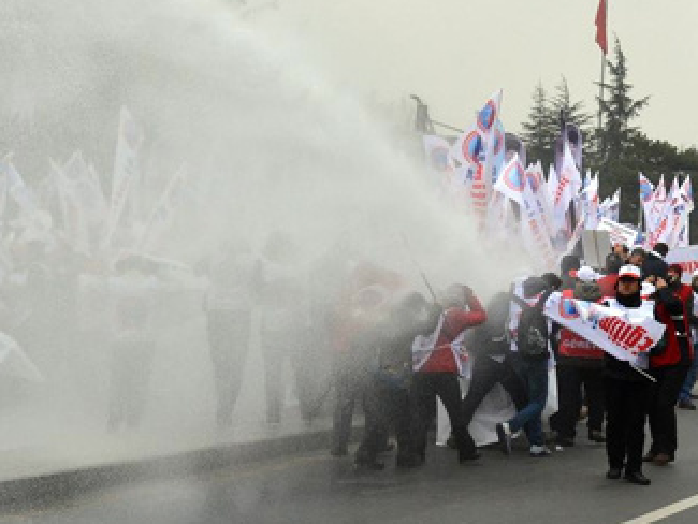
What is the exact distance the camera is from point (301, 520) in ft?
31.1

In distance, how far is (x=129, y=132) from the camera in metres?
13.7

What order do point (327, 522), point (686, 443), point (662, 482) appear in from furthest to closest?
point (686, 443) → point (662, 482) → point (327, 522)

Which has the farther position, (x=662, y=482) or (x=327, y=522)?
(x=662, y=482)

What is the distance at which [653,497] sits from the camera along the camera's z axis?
11.0 m

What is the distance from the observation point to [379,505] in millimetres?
10196

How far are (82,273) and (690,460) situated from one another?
17.2 ft

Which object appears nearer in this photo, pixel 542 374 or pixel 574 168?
pixel 542 374

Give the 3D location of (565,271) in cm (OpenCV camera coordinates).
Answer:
(212, 10, 1566)

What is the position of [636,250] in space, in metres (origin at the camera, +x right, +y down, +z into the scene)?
(3.21, -0.13, 17.96)

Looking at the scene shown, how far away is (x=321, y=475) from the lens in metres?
11.5

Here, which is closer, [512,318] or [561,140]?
[512,318]

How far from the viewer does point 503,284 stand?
558 inches

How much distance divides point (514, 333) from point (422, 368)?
3.95 ft

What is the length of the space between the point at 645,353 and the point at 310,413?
3.32 m

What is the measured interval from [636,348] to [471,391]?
1.71m

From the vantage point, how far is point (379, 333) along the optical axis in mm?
12145

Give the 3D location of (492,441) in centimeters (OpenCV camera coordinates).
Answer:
(118, 148, 1307)

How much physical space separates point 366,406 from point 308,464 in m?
0.63

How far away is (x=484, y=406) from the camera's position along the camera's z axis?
13.2 metres

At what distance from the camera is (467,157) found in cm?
1566

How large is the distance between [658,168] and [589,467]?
2576 inches

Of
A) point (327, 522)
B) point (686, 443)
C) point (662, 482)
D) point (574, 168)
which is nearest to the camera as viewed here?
point (327, 522)
